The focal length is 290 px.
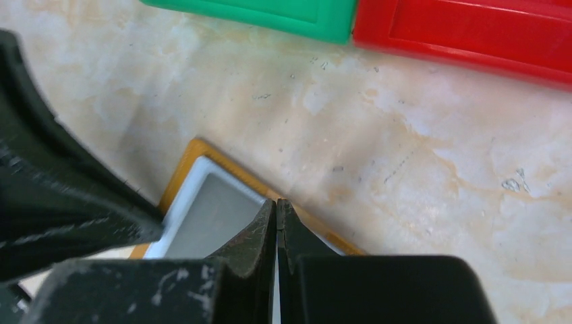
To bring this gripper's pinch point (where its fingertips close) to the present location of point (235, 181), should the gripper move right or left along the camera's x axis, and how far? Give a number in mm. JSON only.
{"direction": "left", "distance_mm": 26}

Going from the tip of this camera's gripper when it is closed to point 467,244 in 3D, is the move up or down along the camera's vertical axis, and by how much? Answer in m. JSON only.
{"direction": "down", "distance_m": 0.021}

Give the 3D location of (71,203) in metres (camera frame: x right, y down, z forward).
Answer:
(-0.103, 0.019, 0.138)

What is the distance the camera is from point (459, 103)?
14.9cm

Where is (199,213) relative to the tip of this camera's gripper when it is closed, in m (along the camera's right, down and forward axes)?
(-0.049, 0.010, 0.031)

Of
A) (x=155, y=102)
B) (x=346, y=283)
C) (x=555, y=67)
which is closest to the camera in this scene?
(x=346, y=283)

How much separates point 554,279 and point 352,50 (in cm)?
15.3

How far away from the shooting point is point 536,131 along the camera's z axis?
0.141 m

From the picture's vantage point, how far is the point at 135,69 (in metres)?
0.196

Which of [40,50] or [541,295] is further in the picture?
[40,50]

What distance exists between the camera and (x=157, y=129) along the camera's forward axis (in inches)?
7.61

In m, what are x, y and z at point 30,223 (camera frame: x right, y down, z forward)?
(-0.118, 0.027, 0.133)

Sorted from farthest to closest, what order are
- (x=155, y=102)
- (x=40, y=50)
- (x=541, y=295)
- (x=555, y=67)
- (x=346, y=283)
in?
(x=40, y=50), (x=155, y=102), (x=541, y=295), (x=555, y=67), (x=346, y=283)

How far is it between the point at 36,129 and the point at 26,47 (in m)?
0.139

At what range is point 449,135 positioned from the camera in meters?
0.150

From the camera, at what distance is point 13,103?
125 millimetres

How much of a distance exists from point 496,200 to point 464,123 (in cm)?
4.2

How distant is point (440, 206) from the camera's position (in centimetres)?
15.2

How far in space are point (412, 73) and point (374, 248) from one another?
0.317 ft

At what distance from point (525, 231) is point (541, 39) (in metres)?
0.091

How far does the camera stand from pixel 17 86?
4.87 inches

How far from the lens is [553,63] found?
110mm

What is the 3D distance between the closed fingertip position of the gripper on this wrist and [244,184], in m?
0.034

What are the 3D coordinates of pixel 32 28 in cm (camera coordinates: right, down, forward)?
(-19.0, -10.1, 21.7)

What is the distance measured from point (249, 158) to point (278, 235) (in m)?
0.084

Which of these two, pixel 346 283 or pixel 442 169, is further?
pixel 442 169

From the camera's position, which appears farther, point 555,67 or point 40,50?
point 40,50
